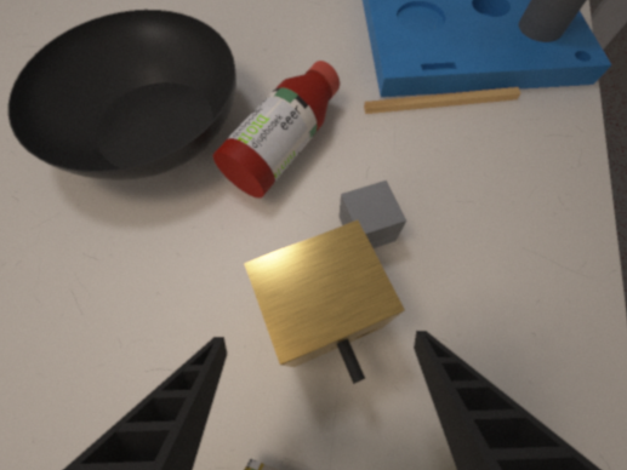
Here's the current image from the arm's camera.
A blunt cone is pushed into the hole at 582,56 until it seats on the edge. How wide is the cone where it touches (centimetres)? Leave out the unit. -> 1.4
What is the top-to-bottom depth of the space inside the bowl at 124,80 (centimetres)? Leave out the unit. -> 4.5
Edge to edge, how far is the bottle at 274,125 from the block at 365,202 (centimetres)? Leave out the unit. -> 5.4
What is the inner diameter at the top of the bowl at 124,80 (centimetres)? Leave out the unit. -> 16.9
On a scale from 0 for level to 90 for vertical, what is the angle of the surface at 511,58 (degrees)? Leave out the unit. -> 0
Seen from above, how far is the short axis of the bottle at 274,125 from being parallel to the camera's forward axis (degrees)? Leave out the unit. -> 56
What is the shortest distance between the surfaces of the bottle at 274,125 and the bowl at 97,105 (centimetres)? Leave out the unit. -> 1.0
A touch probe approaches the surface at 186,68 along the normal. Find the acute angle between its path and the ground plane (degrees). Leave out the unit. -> 47
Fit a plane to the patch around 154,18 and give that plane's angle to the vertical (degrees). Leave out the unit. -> 14
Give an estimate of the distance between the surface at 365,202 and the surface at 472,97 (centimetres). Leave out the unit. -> 17.3
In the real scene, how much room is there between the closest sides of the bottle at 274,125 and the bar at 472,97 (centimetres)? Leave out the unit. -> 2.7
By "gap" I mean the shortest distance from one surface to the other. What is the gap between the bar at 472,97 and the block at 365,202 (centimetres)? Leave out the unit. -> 9.8
